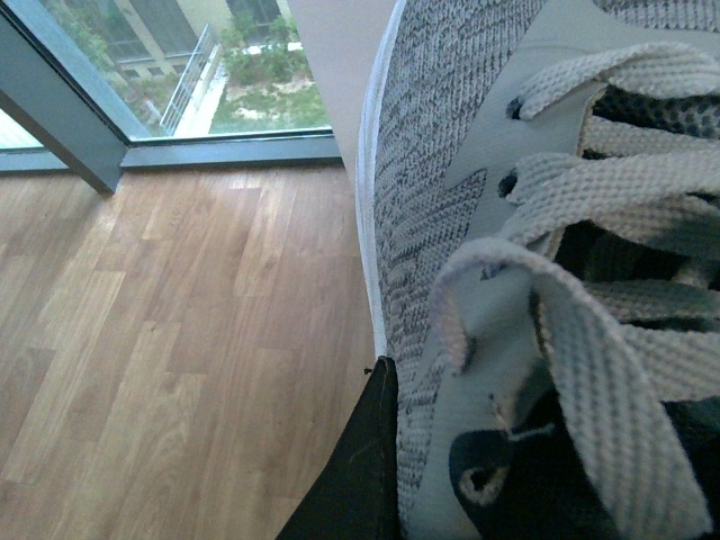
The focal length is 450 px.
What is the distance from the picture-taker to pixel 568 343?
0.06 meters

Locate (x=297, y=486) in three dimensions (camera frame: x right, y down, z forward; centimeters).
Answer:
(-10.9, 37.2, 78.7)

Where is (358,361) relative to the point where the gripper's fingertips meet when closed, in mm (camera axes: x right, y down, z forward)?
(-11, 147, 775)

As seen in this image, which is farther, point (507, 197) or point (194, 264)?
point (194, 264)

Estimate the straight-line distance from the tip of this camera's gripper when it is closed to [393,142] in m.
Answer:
0.05

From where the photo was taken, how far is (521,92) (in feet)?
0.26

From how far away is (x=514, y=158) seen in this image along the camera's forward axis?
0.07m

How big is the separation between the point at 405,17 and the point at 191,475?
89.5 cm

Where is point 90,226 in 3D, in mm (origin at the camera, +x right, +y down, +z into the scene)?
(-730, -131, 1211)

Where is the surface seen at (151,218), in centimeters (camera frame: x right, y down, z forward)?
(-54.8, -14.8, 117.9)

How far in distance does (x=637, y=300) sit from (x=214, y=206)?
1.17 meters

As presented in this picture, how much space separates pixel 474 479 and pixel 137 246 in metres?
1.23

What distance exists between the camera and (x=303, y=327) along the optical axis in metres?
0.93

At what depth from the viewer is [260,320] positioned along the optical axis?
0.96 m

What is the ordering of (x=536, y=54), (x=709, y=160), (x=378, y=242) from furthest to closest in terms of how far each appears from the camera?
(x=378, y=242)
(x=536, y=54)
(x=709, y=160)

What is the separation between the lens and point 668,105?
73 mm

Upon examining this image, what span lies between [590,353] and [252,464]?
2.820 ft

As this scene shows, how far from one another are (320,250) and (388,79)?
3.000 feet

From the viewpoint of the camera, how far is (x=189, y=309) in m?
1.01

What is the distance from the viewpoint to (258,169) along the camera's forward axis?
1.19 m

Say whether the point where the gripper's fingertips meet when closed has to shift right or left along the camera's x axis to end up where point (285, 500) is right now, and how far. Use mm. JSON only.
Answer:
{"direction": "left", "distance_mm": 138}

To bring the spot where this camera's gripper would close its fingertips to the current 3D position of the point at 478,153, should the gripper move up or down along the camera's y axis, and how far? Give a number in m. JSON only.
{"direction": "up", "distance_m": 0.043}

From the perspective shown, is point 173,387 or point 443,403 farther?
point 173,387

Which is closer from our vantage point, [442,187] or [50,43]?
[442,187]

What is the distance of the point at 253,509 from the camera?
78.1 centimetres

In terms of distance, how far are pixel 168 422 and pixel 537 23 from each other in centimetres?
96.1

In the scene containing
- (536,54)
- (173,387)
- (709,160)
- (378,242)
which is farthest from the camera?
(173,387)
